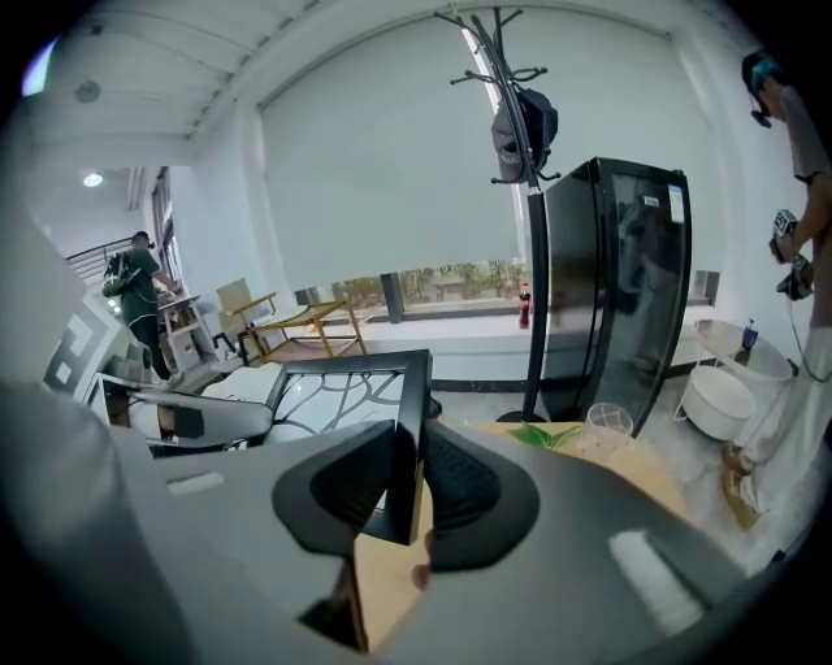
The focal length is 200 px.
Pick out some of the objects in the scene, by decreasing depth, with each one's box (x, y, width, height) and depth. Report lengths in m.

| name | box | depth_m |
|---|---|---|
| red bottle | [519, 282, 11, 47] | 0.900 |
| green leaf | [508, 423, 42, 24] | 0.339 |
| green leaf | [547, 426, 33, 23] | 0.301 |

